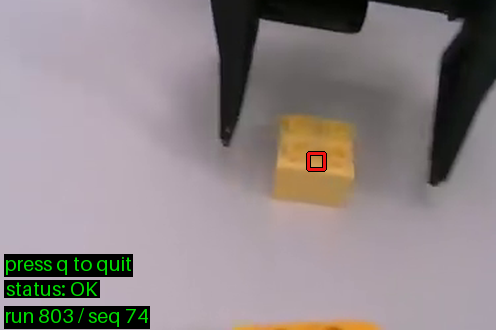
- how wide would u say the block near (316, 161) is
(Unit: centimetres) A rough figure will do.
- 3 cm
